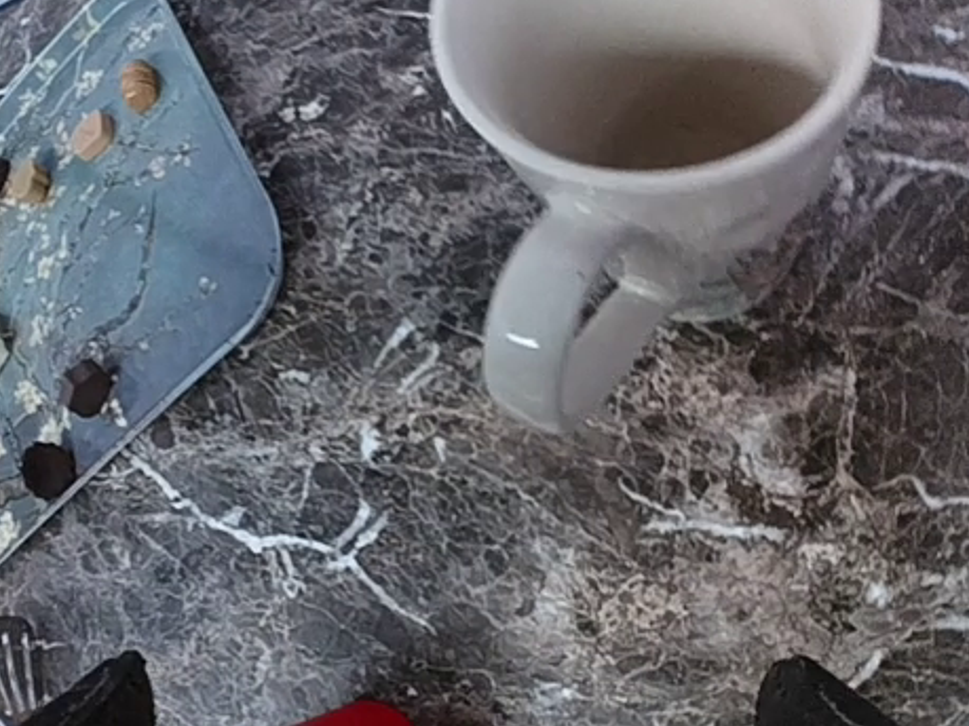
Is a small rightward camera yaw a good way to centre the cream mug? Yes.
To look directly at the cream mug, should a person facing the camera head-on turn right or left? Left.
